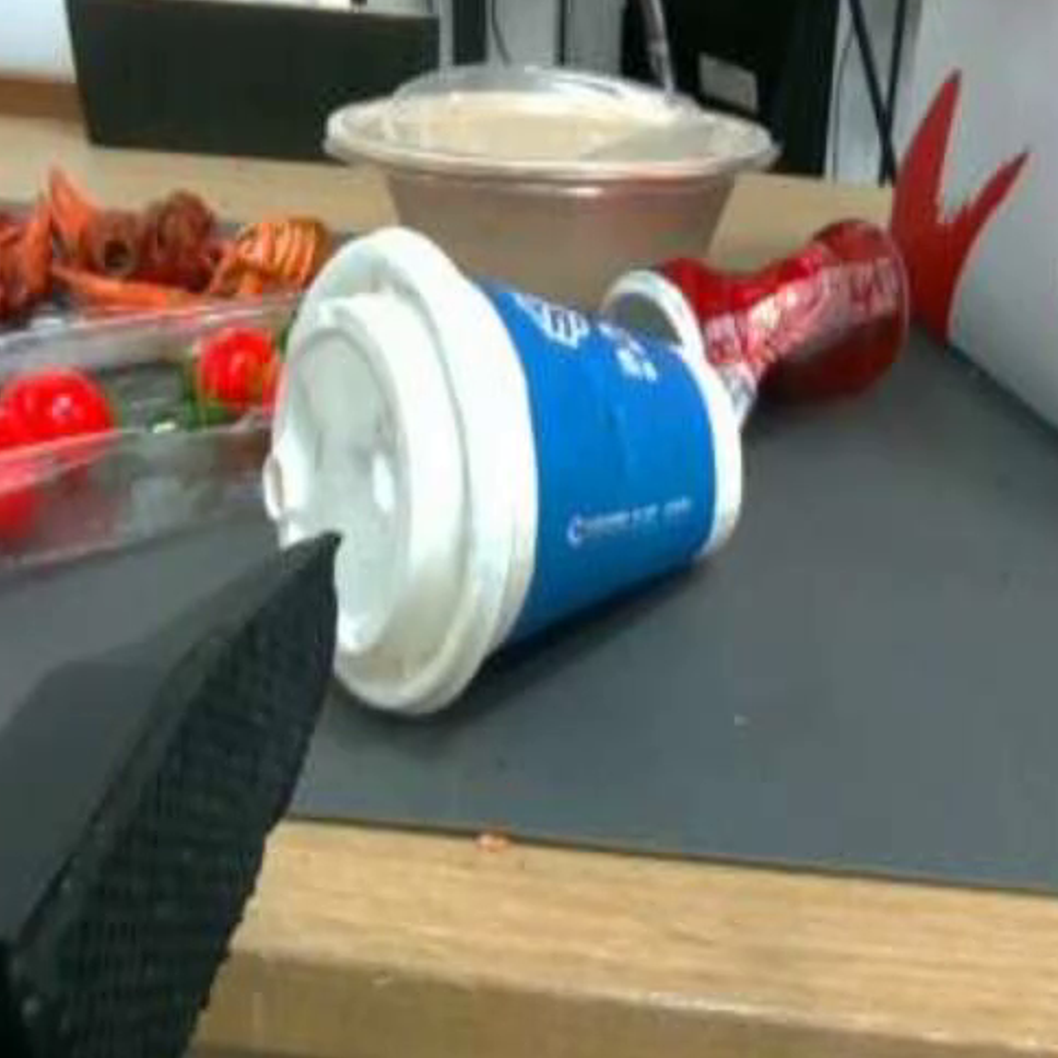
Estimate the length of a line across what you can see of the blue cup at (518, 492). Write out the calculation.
True span: about 13.6 cm
Endpoints: (269, 447), (733, 532)
Apparent span = sqrt((733 - 269)^2 + (532 - 447)^2) = 472 px
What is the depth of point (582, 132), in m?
0.561
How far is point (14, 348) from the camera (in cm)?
39.5
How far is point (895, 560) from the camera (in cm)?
36.0
